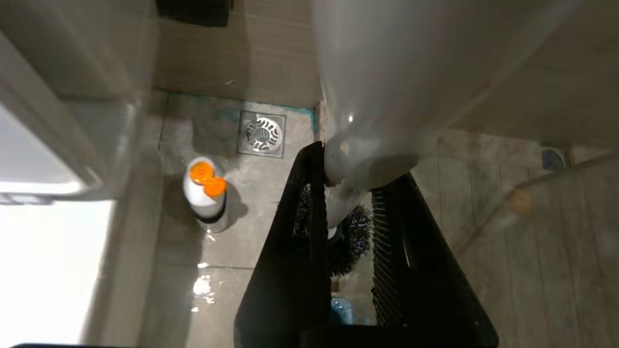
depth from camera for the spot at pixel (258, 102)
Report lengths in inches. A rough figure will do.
33
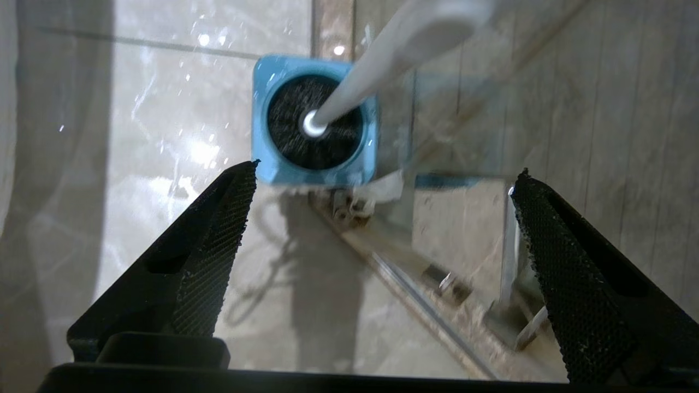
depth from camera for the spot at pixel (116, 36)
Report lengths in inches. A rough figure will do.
15
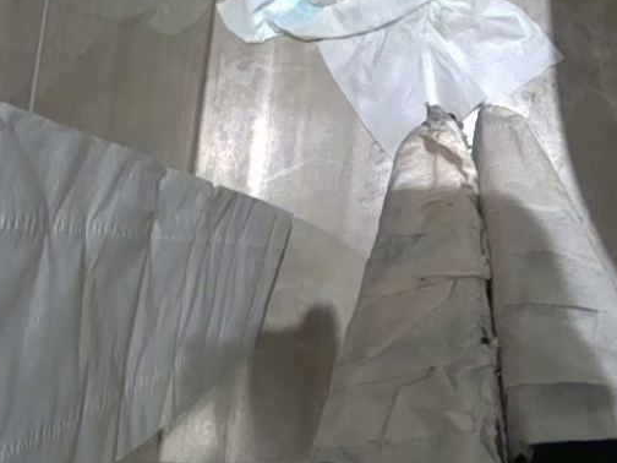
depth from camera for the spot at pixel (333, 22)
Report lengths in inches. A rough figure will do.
26
